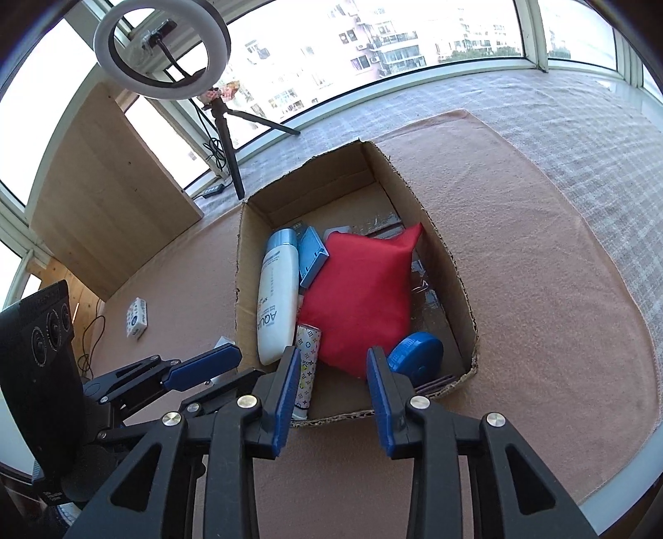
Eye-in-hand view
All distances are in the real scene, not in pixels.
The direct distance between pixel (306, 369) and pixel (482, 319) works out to 6.0 in.
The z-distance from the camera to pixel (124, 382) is 5.1 in.
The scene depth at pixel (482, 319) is 7.4 in.
